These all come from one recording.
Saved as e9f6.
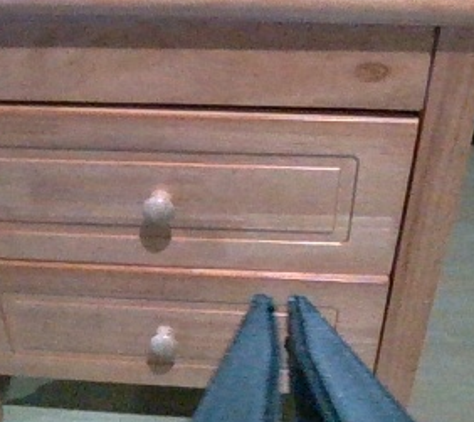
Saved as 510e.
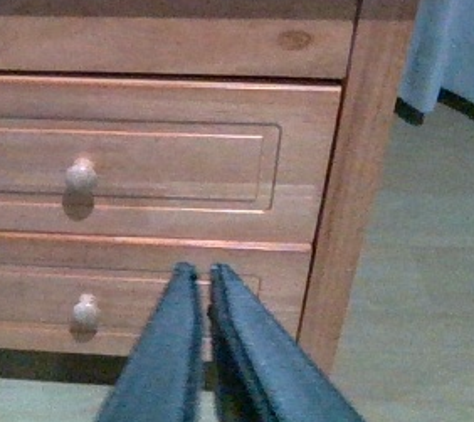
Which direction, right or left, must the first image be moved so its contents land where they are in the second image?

left

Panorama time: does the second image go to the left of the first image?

no

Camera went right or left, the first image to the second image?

right

